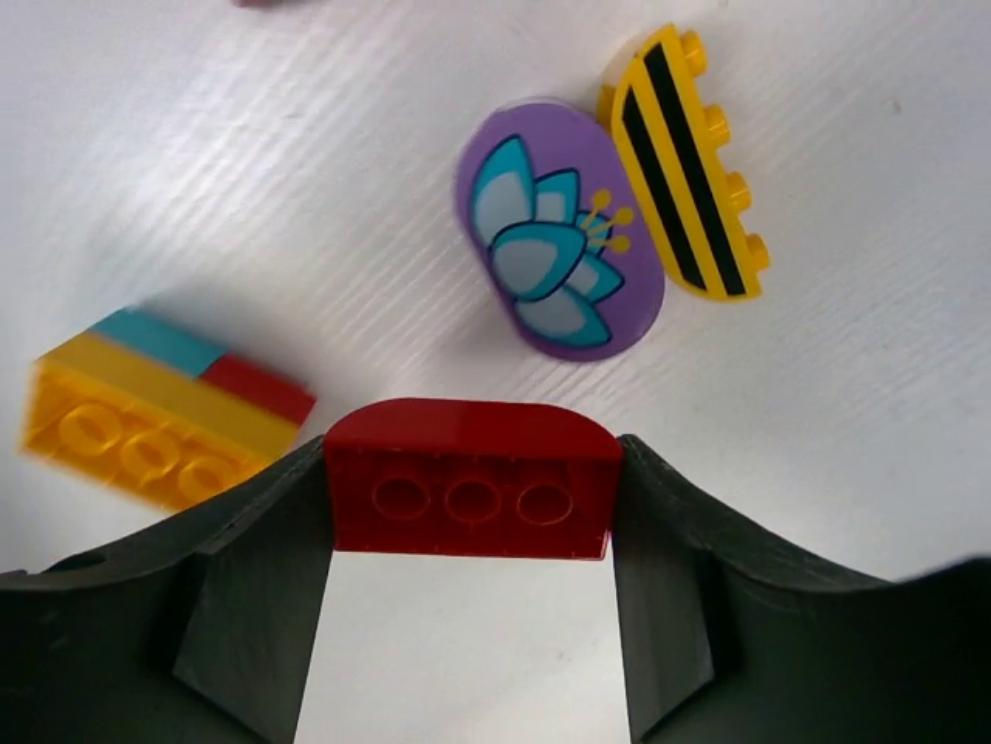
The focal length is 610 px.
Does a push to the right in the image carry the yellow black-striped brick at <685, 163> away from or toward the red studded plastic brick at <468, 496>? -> away from
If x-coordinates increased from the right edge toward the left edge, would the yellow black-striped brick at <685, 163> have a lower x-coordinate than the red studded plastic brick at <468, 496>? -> yes
